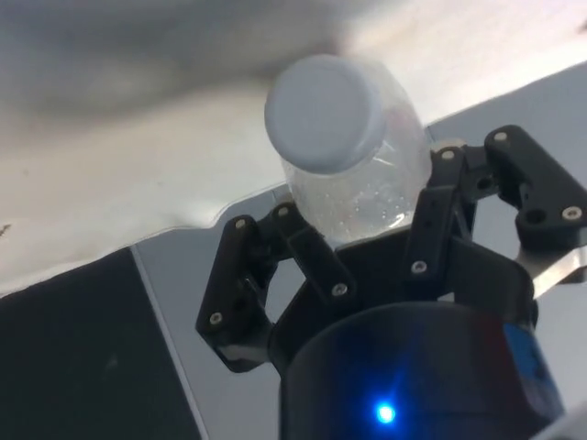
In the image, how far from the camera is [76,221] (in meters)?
0.426

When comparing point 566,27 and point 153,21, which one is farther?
point 566,27

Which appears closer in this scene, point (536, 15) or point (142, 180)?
point (536, 15)

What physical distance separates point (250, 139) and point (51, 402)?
2.876ft

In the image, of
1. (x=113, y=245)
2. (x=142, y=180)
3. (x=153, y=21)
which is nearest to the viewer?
(x=153, y=21)

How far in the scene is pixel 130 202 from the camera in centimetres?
43.3

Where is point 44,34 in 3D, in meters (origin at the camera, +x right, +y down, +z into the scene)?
(-0.059, -0.046, 0.133)

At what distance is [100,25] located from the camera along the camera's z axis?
13.9 cm

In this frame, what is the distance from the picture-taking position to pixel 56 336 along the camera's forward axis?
108.9 cm

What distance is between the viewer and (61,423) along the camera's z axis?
3.419 ft

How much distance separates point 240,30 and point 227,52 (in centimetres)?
1.6

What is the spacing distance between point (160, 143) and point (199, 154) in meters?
0.064

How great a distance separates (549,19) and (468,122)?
0.937 meters

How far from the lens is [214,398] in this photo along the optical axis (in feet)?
4.668

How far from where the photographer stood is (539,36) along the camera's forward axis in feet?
1.245

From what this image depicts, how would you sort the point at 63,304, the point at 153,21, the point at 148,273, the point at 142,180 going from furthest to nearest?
the point at 148,273 → the point at 63,304 → the point at 142,180 → the point at 153,21

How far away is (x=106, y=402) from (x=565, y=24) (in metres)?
1.084

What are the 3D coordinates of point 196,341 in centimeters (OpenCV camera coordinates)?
(-25.0, 28.3, 141.9)

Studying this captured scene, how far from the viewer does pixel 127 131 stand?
0.240m

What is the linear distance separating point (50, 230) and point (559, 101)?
1098 millimetres

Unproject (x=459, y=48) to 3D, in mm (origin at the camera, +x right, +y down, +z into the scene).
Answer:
(93, -104, 320)

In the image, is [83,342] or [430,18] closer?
[430,18]

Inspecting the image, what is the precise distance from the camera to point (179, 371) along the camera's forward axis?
4.586 ft
